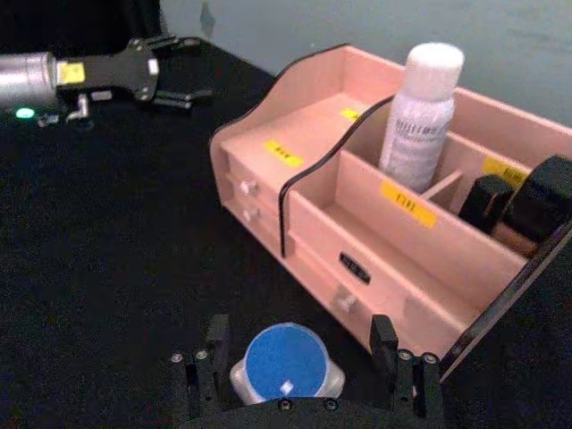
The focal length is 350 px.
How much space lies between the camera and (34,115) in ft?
1.149

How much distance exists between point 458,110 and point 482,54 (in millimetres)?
106

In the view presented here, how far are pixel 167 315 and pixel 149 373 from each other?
50 mm

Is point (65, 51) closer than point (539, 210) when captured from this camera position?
No

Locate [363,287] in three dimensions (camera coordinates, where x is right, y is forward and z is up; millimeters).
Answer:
(59, 261, -54)

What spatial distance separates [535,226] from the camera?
21.5 centimetres

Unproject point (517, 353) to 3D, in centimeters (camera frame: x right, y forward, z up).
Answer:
(18.5, 27.7, -11.0)

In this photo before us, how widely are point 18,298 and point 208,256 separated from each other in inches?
7.00

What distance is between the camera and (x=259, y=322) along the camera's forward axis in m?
0.303

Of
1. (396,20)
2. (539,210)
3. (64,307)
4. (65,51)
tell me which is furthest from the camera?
(65,51)

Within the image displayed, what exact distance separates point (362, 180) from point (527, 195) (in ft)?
0.387

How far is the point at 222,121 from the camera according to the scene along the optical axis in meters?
0.546

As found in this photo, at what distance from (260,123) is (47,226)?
264mm

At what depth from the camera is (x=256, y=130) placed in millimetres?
368

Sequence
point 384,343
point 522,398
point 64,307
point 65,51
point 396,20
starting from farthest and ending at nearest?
point 65,51 > point 396,20 > point 64,307 > point 522,398 > point 384,343

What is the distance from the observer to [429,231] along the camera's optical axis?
0.259m

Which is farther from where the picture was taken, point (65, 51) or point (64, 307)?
point (65, 51)

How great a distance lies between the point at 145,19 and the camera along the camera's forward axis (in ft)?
2.928

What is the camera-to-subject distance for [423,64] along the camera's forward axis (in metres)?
0.225

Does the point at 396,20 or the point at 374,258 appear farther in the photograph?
the point at 396,20

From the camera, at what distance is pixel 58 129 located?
53.8 cm

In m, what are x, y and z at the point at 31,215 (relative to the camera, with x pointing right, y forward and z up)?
(-0.291, 0.402, -0.001)

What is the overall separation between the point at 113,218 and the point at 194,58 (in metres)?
0.467
